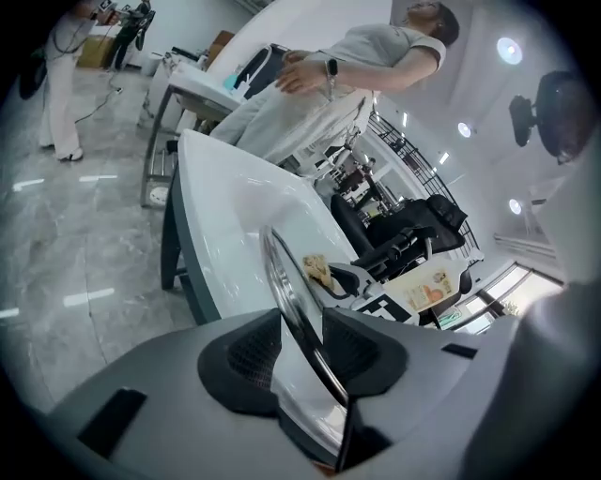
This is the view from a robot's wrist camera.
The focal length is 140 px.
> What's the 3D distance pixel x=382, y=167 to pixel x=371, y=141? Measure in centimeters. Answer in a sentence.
Pixel x=371, y=141 lies at a distance from pixel x=382, y=167 of about 116.2 cm.
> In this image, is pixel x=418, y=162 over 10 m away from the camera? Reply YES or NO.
NO
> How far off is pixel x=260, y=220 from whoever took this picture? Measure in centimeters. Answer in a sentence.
The camera is separated from pixel x=260, y=220 by 33.5 cm.
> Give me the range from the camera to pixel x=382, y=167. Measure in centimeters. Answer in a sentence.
From where the picture was taken, pixel x=382, y=167 is about 461.6 cm away.
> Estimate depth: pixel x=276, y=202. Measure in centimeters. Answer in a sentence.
The estimated depth of pixel x=276, y=202 from the camera is 33.6 cm.
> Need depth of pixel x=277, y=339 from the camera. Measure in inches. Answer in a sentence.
Measured from the camera, pixel x=277, y=339 is 3.8 in away.
